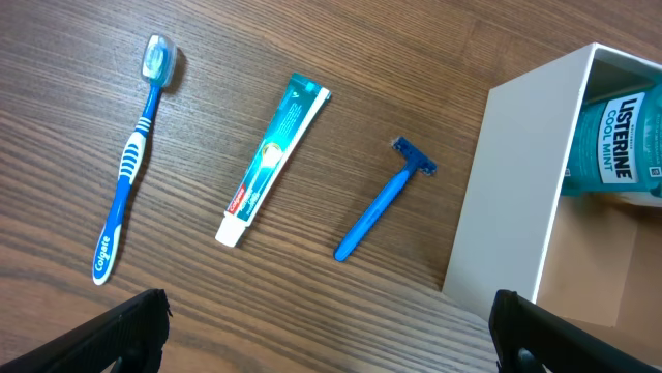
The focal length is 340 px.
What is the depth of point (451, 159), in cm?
29.0
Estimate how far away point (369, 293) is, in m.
0.280
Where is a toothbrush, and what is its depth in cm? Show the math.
Position in the image: (159, 57)
Edges: (104, 282), (165, 36)
Size in pixels = √((165 − 104)² + (282 − 36)²) = 253 px
Actual size ≈ 18.3 cm
Depth = focal length × actual size / size in pixels = 340 × 18.3 / 253 = 24.6 cm
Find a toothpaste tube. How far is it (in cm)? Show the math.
Position in the image: (306, 96)
Edges: (231, 246), (312, 82)
Size in pixels = √((312 − 231)² + (246 − 82)²) = 183 px
Actual size ≈ 14.2 cm
Depth = focal length × actual size / size in pixels = 340 × 14.2 / 183 = 26.4 cm
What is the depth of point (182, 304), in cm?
25.8
